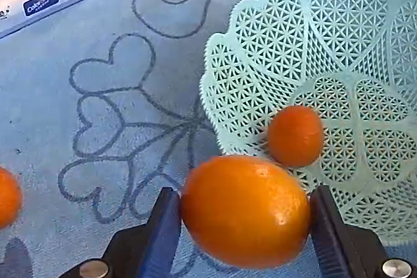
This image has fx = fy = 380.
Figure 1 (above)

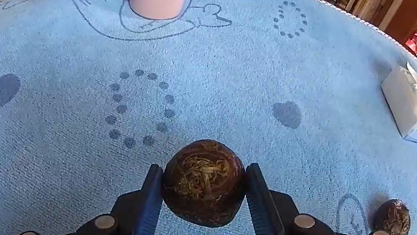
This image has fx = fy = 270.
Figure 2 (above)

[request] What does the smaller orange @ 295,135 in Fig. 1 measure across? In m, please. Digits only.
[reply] 0.036
